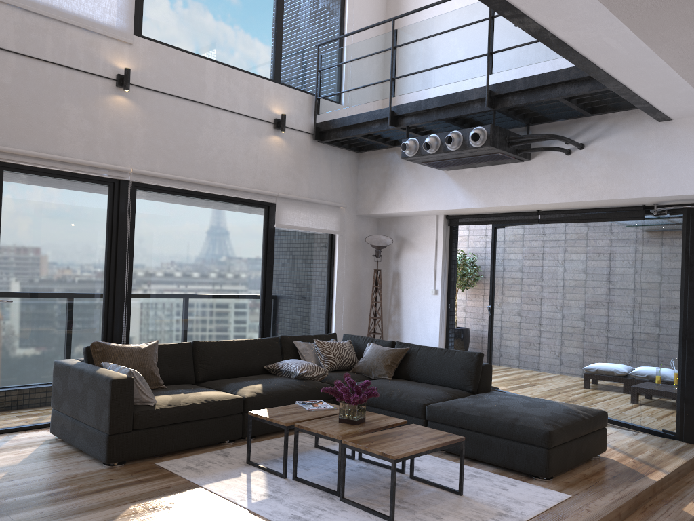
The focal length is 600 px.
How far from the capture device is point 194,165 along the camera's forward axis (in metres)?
5.63

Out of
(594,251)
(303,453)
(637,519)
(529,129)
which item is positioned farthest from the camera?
(594,251)

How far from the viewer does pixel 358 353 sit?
19.9 feet

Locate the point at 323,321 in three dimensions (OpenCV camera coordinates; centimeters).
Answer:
(-27, 61, 699)

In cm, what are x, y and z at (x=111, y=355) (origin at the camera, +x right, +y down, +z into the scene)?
(-174, 64, 444)

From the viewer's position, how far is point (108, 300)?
16.8ft

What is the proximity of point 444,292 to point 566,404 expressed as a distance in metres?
2.43

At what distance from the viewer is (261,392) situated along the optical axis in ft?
15.6

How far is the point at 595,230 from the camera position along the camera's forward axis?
239 inches

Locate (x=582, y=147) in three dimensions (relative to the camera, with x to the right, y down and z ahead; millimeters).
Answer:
(2085, -1081, 5321)

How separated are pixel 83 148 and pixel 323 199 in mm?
2708

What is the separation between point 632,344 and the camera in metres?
5.65

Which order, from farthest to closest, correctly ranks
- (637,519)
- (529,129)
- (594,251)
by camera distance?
(594,251)
(529,129)
(637,519)

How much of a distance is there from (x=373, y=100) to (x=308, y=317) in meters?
2.48

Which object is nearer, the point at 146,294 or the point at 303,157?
the point at 146,294

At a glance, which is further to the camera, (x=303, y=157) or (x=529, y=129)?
(x=303, y=157)

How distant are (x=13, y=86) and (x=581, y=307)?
549cm

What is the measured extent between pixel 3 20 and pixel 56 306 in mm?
2192

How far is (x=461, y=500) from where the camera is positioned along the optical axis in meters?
3.54

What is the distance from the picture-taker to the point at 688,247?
17.1ft

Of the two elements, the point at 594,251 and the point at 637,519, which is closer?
the point at 637,519

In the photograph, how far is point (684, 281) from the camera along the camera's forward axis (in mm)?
5212

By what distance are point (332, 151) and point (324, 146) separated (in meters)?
0.13
